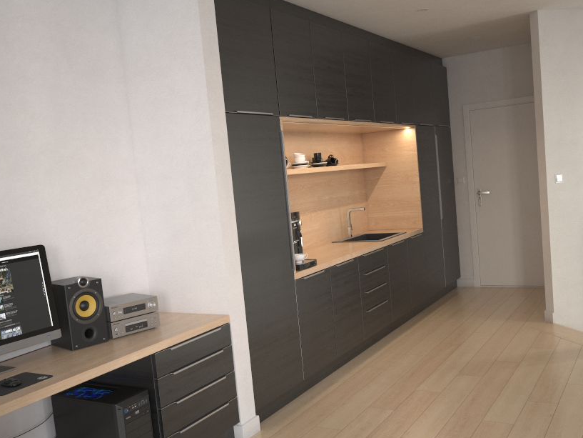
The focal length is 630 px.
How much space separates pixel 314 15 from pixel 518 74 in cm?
324

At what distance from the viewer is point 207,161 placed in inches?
141

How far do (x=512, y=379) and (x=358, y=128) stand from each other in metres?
2.65

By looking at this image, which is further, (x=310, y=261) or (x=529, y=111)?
(x=529, y=111)

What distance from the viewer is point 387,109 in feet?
18.9

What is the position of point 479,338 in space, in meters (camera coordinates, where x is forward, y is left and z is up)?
(5.30, -1.59, -1.01)

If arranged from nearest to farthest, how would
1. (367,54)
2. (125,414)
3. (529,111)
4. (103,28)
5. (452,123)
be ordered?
(125,414) < (103,28) < (367,54) < (529,111) < (452,123)

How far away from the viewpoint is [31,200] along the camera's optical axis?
3.22 m

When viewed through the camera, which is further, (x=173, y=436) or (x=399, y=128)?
(x=399, y=128)

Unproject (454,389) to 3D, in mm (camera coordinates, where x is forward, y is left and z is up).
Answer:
(4168, -1086, -1129)

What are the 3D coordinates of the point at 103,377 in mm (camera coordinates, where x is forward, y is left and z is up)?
(3275, 974, -823)

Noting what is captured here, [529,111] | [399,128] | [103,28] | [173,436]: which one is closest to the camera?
[173,436]

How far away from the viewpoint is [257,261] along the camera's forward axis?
3877 mm

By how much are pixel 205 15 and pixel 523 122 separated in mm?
4629

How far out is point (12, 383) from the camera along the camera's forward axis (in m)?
2.58

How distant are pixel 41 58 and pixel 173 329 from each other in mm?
1570

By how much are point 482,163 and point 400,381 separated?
3683 mm

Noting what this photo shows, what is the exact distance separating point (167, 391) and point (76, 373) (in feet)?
1.86

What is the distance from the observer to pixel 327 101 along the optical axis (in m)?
4.76

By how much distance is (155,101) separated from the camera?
372 cm

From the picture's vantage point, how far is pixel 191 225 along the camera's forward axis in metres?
3.68

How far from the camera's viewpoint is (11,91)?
3.15m

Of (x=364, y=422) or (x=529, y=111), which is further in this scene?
(x=529, y=111)
